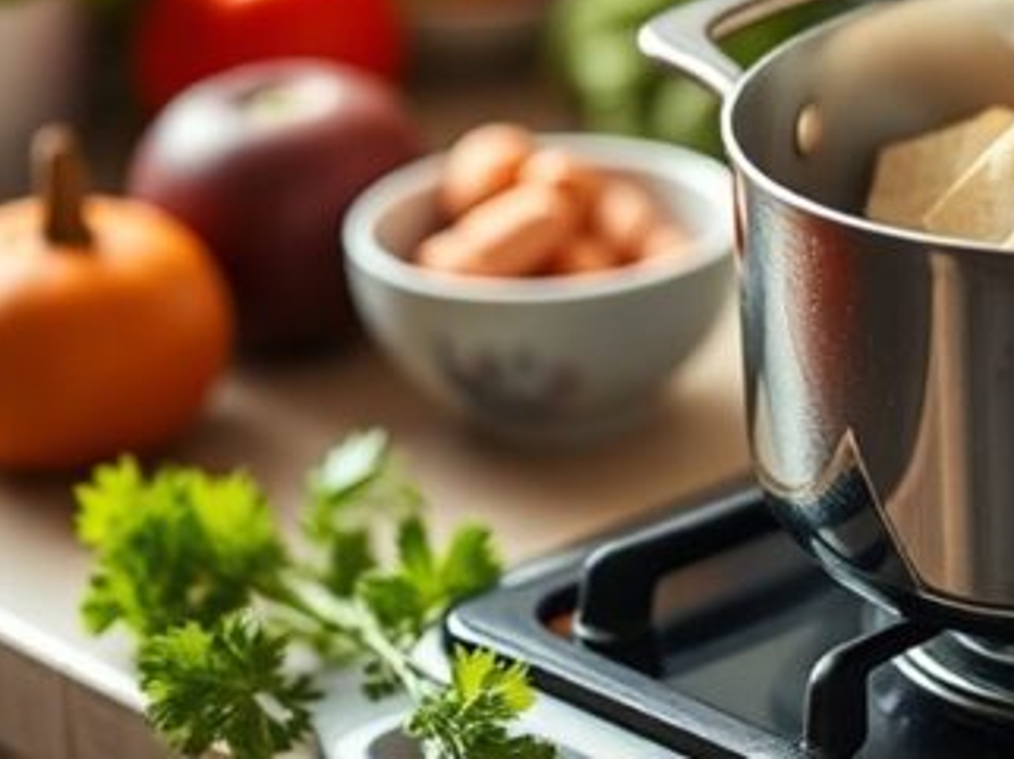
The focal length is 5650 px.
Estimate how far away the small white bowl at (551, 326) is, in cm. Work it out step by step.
Endpoints: (347, 285), (733, 285)
Actual size ≈ 10.8 cm
Apparent size = 733 − 347 = 386 px
Distance = focal length × actual size ÷ apparent size = 5650 × 10.8 ÷ 386 = 158.1 cm
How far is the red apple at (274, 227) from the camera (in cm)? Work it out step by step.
Endpoints: (279, 59), (279, 355)
Actual size ≈ 8.7 cm
Apparent size = 355 − 59 = 296 px
Distance = focal length × actual size ÷ apparent size = 5650 × 8.7 ÷ 296 = 166.1 cm
